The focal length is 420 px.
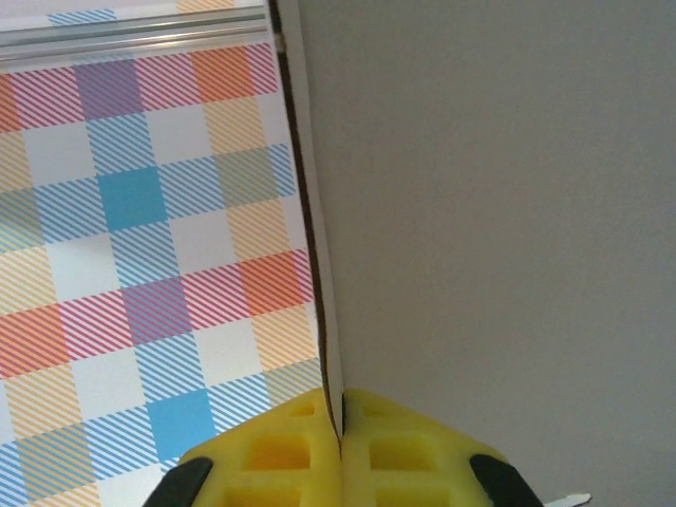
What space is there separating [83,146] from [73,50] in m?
0.144

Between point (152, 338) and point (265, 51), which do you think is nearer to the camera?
point (152, 338)

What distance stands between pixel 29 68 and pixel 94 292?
1.148 feet

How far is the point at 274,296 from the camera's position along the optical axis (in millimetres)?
655

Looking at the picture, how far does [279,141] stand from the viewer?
0.678m

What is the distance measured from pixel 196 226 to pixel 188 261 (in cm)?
5.5

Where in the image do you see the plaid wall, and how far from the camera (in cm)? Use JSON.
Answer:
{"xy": [138, 211], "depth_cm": 63.0}

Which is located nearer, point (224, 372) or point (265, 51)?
point (224, 372)

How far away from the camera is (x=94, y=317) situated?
23.86 inches

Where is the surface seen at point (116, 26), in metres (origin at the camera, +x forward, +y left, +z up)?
(0.619, 0.326, 0.344)

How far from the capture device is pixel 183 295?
0.631m

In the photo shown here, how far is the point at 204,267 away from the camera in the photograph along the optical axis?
0.640 m

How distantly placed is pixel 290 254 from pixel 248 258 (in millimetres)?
67

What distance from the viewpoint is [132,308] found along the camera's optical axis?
61.6 centimetres

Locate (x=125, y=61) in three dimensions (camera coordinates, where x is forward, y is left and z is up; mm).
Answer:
(643, 325, 302)

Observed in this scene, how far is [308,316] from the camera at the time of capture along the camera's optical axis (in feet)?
2.172

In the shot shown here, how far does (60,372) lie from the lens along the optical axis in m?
0.592
